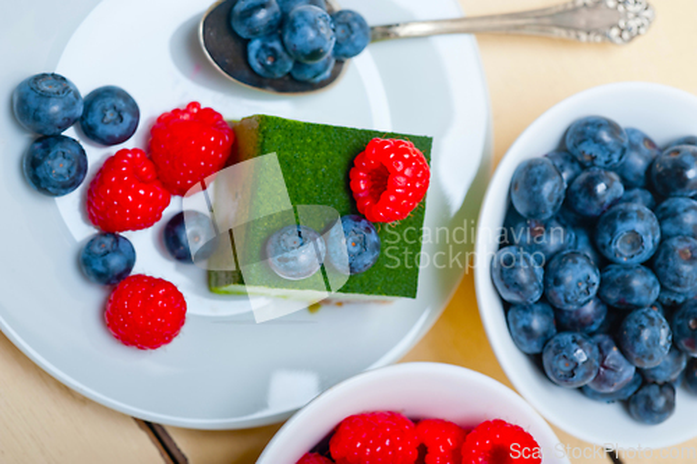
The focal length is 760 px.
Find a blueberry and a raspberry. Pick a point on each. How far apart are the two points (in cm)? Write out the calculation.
Blueberry: at (46, 103), depth ~ 16.9 cm
Raspberry: at (190, 147), depth ~ 17.9 cm
Difference across the image ~ 3.1 cm
Depth difference = 17.9 - 16.9 = 1.0 cm
Total distance = sqrt(difference across the image**2 + depth difference**2) = sqrt(3.1**2 + 1.0**2) = 3.3 cm
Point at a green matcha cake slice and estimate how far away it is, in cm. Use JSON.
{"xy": [315, 186], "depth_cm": 18.1}
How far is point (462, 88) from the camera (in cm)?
19.7
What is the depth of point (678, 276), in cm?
17.2
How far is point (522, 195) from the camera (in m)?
0.176
